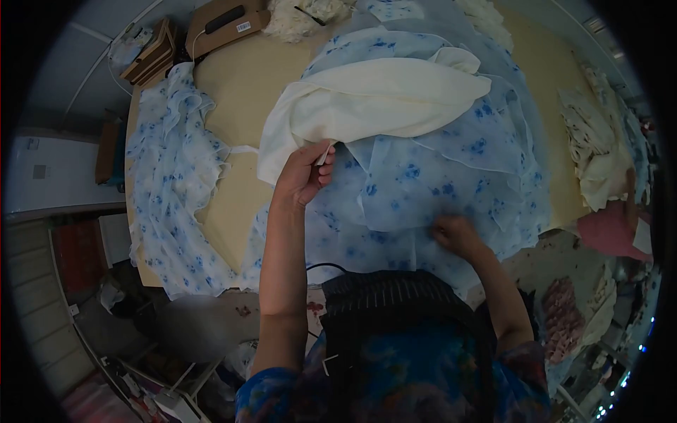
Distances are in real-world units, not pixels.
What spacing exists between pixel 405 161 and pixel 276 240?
271 millimetres

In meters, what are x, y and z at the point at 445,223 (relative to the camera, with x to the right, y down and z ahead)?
(0.218, 0.006, 0.392)

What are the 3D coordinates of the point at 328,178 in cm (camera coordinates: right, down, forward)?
(-1.4, -7.1, 36.6)

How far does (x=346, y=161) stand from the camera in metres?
0.429

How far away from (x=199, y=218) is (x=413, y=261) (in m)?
0.645

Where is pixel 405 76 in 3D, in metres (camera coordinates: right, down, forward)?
(0.119, -0.248, 0.300)

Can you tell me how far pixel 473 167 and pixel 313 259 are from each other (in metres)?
0.404

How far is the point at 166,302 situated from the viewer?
1735mm

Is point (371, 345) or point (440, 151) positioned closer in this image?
point (371, 345)

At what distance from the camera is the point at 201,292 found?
616 mm

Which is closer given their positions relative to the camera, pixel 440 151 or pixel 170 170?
pixel 440 151

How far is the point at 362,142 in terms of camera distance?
38.1cm

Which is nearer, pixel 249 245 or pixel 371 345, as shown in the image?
pixel 371 345

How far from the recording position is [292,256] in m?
0.352

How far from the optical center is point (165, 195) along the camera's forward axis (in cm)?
53.4

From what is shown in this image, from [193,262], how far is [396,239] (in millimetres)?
630

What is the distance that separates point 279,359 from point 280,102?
482mm

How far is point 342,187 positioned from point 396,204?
10.8 cm

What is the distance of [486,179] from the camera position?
0.364 m

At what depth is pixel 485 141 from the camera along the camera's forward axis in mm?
323

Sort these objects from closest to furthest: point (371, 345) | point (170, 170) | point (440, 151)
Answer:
point (371, 345) < point (440, 151) < point (170, 170)

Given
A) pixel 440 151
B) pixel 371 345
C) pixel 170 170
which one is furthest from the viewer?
pixel 170 170

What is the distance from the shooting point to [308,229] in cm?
49.7
